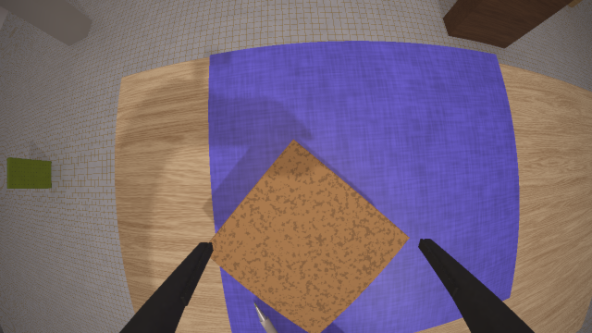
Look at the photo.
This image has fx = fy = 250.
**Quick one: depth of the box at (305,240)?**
195 mm

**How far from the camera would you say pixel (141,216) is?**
267 mm

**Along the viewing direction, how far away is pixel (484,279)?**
246 mm

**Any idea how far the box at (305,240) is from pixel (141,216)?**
219 mm

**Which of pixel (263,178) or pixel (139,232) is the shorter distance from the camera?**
Pixel (263,178)

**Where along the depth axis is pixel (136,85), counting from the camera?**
277 mm

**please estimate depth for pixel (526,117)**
255 mm

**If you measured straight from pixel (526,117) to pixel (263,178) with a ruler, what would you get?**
396 mm

